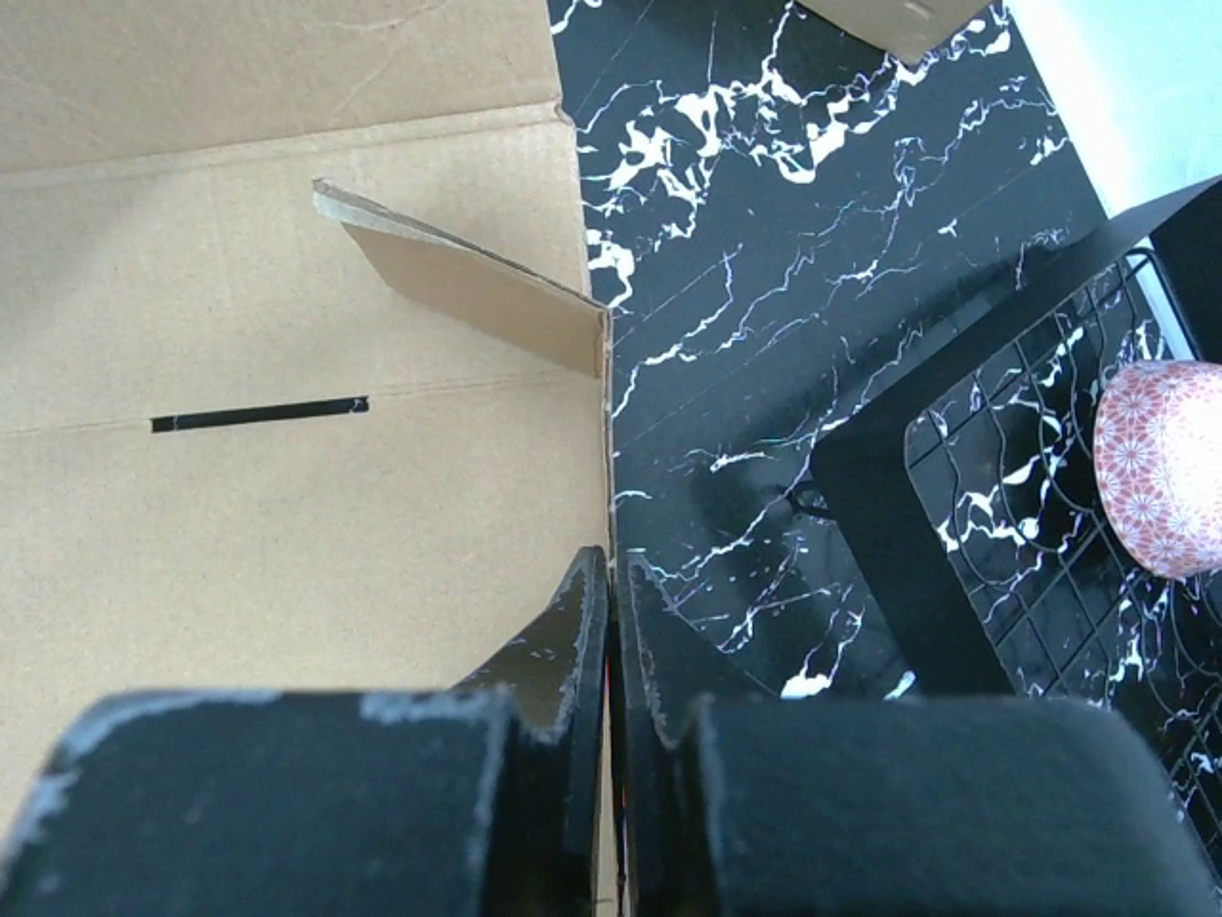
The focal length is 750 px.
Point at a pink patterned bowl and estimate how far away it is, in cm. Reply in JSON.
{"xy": [1159, 409], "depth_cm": 35.6}
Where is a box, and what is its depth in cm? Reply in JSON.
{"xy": [363, 543], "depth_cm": 19.4}
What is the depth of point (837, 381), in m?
0.337
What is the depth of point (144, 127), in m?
0.187
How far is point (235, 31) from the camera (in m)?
0.166
